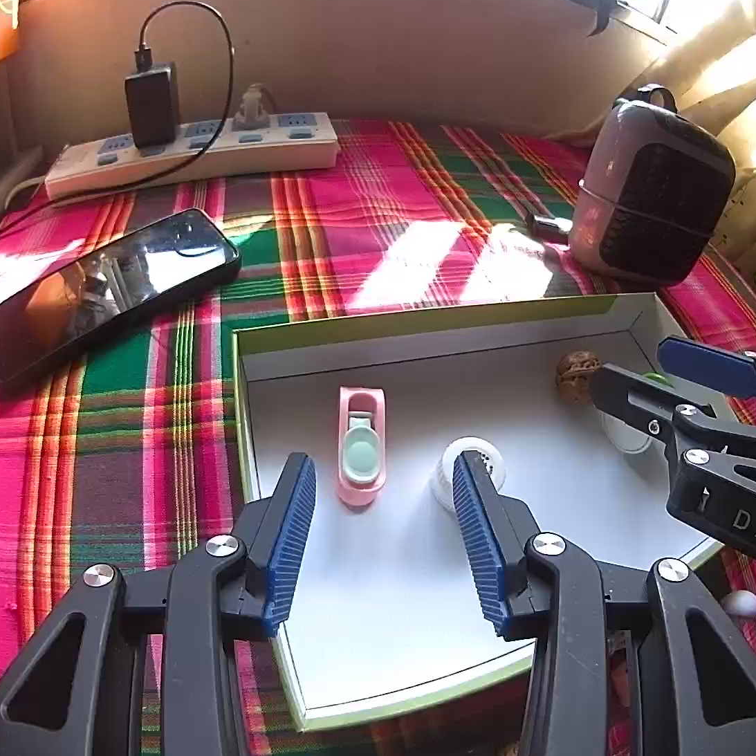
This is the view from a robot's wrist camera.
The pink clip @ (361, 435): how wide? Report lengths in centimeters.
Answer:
1.7cm
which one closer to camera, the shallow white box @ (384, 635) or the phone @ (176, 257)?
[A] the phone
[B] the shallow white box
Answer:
[B]
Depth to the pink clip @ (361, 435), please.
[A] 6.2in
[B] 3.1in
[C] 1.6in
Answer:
[A]
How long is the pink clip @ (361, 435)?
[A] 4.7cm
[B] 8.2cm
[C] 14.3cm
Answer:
[A]
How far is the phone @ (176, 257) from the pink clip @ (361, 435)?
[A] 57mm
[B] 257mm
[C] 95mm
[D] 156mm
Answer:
[D]
